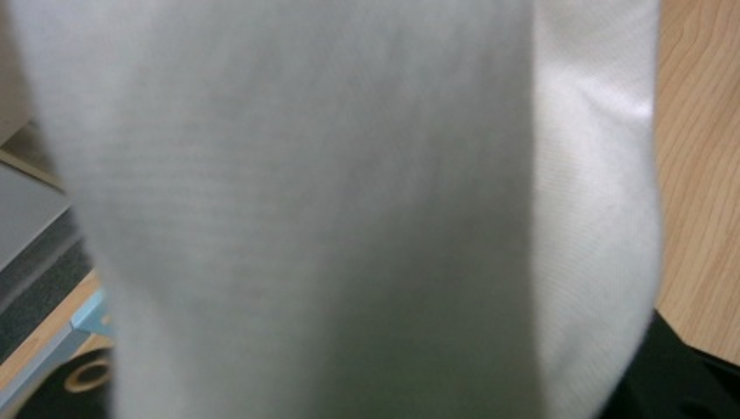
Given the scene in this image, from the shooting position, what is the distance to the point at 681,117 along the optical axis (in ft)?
0.889

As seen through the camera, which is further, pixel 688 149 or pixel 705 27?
pixel 705 27

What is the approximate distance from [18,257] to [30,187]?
0.271 meters

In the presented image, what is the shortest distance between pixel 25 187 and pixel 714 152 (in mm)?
1592

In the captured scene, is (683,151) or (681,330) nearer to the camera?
(681,330)

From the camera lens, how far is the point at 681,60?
0.955 feet

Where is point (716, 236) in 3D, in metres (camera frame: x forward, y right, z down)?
(0.232, 0.214, 0.016)

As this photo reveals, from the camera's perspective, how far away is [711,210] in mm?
239

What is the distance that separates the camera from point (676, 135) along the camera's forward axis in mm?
267

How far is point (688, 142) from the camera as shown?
0.861ft

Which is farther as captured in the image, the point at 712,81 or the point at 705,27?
the point at 705,27

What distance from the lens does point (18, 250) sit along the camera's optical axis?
1252mm

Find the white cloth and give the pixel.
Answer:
[349,201]

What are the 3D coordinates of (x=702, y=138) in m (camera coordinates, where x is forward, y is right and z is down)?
(0.260, 0.230, -0.049)

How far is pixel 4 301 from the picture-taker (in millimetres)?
1304

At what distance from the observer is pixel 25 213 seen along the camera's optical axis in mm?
1209

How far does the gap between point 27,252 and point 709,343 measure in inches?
67.79
